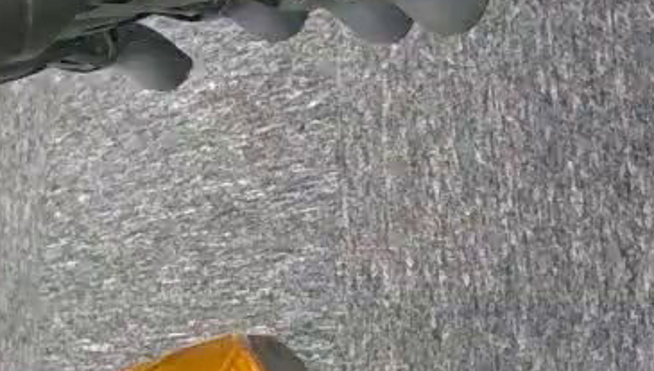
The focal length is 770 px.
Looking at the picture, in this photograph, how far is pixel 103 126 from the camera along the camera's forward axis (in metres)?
0.935

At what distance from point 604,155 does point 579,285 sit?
96mm

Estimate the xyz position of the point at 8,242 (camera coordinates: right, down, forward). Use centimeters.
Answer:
(-43.2, 7.8, 101.3)

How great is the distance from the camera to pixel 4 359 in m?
0.968

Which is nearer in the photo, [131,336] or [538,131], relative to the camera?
[538,131]

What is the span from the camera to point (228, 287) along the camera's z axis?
2.458 feet

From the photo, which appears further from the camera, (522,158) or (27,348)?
(27,348)

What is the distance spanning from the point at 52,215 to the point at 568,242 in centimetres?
65.7

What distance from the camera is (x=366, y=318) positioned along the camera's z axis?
0.647m

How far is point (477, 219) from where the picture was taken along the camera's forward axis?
608 millimetres

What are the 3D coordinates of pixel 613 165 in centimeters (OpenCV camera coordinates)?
(20.2, -1.3, 55.6)

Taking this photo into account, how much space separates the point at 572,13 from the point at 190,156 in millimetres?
415

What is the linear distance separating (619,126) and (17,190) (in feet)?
2.564

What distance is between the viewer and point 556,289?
0.558 m

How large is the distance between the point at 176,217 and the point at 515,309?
39.3 cm

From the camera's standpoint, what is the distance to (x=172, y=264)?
80.6 centimetres

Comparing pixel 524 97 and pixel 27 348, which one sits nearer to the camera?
pixel 524 97

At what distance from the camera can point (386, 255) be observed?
25.60 inches

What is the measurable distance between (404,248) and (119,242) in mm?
376

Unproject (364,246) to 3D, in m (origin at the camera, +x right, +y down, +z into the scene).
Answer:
(0.031, 0.054, 0.666)

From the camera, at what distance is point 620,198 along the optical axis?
54.7cm
